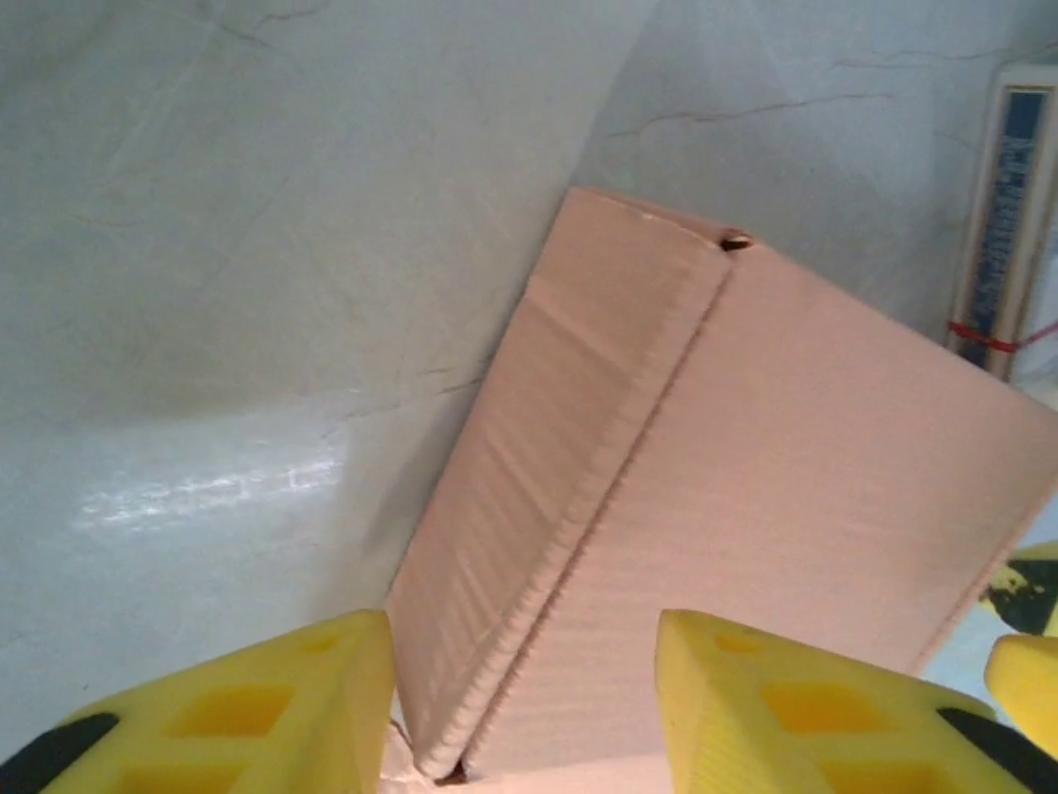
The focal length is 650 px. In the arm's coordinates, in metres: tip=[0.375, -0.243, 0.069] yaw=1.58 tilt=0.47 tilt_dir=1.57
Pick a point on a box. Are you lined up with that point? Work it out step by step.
Box: pixel (744, 465)
Going straight down, the gripper lands at: (412, 479)
Error right in the image ≈ 0.046 m
Error up in the image ≈ 0.013 m
Image right, in the arm's axes = (cos(yaw), sin(yaw)) = (cos(1.58), sin(1.58)) = (-0.009, 1.000)
Image up, in the arm's axes = (-sin(yaw), cos(yaw)) = (-1.000, -0.009)
Move = error right * image right + error up * image up = 0.046 * (-0.009, 1.000) + 0.013 * (-1.000, -0.009) = (-0.013, 0.046) m
Target = tip + move = (0.375, -0.243) + (-0.013, 0.046) = (0.362, -0.197) m
Length of the move = sqrt((-0.013)^2 + 0.046^2) = 0.048 m
Lined up (within 0.02 m)? 0.048 >= 0.02, so no
